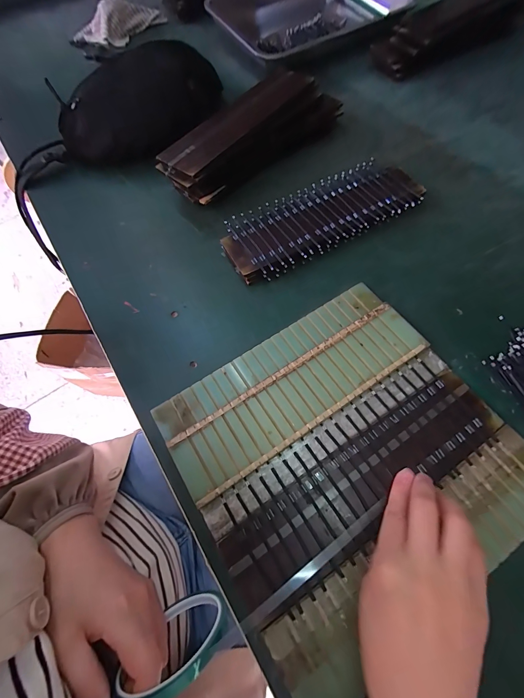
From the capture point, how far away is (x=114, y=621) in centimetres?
19.8

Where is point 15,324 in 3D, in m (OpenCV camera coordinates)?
(-0.987, -0.098, 1.181)

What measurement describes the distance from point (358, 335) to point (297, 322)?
0.065 meters

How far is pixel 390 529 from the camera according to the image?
0.212 m

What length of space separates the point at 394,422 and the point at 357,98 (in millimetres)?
524

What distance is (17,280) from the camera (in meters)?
1.241

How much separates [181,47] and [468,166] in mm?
434

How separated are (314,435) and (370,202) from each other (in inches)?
11.76

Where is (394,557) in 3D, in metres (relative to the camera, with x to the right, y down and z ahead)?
(0.086, 0.135, 0.191)

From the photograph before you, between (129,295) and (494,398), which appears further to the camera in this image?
(129,295)

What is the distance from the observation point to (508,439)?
0.262 metres

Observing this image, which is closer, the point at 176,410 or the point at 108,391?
the point at 176,410

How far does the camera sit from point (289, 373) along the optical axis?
29.4cm

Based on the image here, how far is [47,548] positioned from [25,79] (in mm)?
892

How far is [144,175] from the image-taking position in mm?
451

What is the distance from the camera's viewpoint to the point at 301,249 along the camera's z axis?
35.1cm

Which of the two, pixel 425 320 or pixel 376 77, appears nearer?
pixel 425 320

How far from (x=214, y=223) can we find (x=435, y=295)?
0.946 feet

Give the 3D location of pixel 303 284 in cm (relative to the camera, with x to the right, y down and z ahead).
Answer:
(4.9, -7.5, 34.5)

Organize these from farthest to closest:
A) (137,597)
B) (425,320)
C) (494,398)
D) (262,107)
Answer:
(262,107)
(425,320)
(494,398)
(137,597)

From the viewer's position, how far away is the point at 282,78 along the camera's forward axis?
0.433 m

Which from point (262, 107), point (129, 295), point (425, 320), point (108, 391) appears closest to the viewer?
point (425, 320)

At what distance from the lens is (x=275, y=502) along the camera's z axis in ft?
0.821
